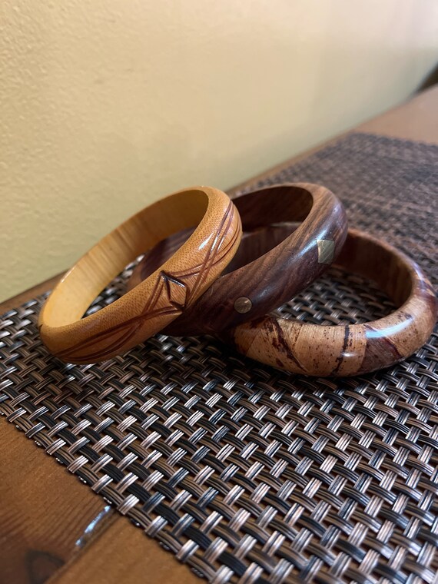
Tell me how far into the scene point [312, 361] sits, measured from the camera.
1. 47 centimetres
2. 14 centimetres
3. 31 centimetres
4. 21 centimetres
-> 4.
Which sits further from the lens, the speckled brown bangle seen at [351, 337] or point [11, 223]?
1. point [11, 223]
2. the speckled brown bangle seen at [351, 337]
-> 1.
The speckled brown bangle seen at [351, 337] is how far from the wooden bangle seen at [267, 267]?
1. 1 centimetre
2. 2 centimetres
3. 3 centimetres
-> 3.
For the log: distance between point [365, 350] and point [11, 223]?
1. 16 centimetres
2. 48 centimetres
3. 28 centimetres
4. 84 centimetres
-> 1.
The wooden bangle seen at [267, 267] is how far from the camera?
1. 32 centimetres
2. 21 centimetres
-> 2.
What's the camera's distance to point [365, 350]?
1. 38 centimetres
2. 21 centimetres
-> 2.
